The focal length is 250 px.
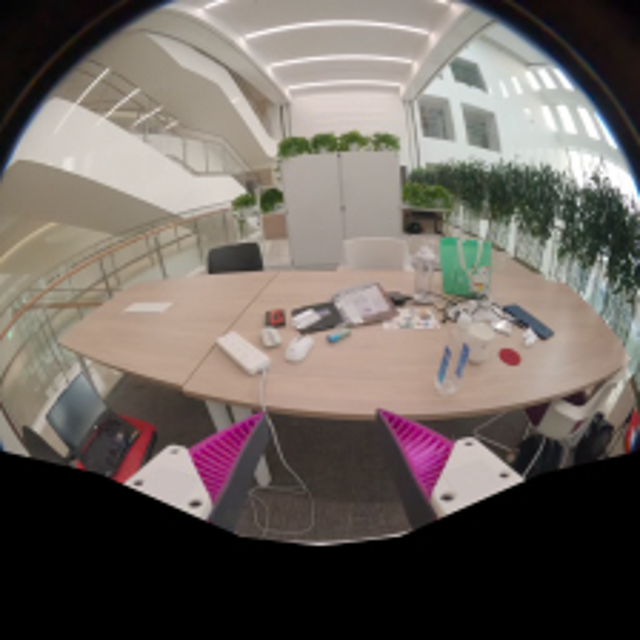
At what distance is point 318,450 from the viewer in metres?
1.534

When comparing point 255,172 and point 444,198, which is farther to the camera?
point 255,172

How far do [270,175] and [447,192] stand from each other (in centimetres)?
543.5

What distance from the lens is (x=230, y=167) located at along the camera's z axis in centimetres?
501.6

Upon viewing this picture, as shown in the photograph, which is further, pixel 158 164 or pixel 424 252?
pixel 158 164

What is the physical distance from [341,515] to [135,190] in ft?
13.335

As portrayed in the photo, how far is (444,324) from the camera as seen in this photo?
86.2 centimetres

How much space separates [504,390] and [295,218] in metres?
3.204

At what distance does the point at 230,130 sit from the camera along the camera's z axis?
4.421 meters

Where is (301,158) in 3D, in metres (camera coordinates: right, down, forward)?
(-0.265, -2.105, 2.791)

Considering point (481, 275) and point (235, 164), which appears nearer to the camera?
point (481, 275)

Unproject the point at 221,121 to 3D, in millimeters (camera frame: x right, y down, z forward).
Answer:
(-2278, -4486, 3927)

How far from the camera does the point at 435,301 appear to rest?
1018mm

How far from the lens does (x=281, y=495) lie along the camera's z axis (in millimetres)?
1216

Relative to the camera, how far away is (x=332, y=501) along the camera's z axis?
117.1 centimetres

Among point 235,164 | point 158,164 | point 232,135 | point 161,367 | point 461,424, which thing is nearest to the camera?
point 161,367

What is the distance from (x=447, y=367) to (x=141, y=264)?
12.666 ft

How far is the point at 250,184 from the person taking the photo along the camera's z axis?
6.180 metres

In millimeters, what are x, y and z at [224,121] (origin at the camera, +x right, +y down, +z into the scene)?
(-2247, -4554, 4011)

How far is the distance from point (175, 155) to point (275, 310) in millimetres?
4233

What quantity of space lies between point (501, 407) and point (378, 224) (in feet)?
9.981

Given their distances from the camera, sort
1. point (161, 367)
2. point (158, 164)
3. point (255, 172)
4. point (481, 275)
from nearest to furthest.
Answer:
point (161, 367)
point (481, 275)
point (158, 164)
point (255, 172)

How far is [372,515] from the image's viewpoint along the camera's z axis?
1054 mm
